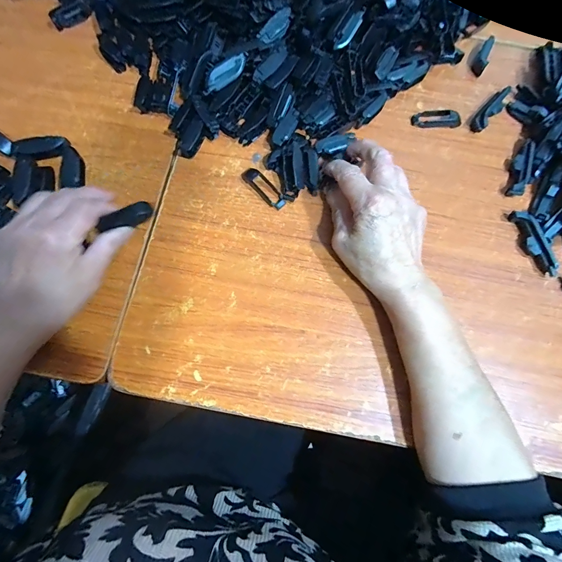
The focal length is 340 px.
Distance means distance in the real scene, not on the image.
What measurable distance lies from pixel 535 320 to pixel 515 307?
2.3 cm

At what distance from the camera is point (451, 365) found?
28.0 cm

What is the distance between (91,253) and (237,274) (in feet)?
0.441

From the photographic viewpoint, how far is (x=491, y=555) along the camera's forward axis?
0.764ft

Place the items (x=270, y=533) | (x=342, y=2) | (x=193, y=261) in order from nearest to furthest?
1. (x=270, y=533)
2. (x=193, y=261)
3. (x=342, y=2)

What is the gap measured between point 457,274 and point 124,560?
36.4 centimetres

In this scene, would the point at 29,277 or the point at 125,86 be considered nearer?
the point at 29,277

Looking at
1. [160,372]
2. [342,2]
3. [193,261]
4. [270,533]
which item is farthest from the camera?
[342,2]

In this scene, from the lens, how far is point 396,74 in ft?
1.328

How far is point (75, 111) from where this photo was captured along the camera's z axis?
395 mm

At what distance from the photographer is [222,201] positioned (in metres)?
0.365

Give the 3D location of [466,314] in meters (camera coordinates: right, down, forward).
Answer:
(0.185, 0.033, 0.340)

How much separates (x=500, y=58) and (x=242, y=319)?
0.464 m

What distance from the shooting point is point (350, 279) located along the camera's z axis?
0.347m

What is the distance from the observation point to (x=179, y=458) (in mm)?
390

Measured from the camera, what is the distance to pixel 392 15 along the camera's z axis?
1.317ft

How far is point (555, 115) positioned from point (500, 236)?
0.157 m

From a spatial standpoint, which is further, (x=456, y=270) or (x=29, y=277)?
(x=456, y=270)

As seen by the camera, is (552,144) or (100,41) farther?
(100,41)

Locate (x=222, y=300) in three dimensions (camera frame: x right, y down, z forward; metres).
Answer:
(-0.057, 0.020, 0.334)

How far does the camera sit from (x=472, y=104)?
1.367 feet

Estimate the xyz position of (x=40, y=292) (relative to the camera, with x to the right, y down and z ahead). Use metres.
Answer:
(-0.195, 0.009, 0.275)

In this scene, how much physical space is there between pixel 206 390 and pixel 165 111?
308 millimetres
